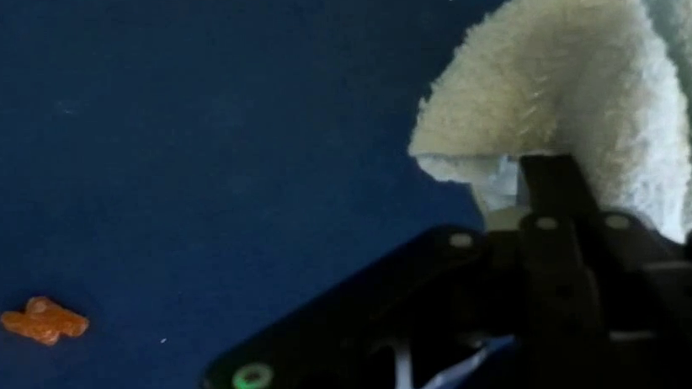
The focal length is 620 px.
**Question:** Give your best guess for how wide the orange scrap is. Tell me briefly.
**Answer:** The real width of the orange scrap is roughly 0.021 metres.

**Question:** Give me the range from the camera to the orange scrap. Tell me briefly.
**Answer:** Measured from the camera, the orange scrap is 0.307 metres away.

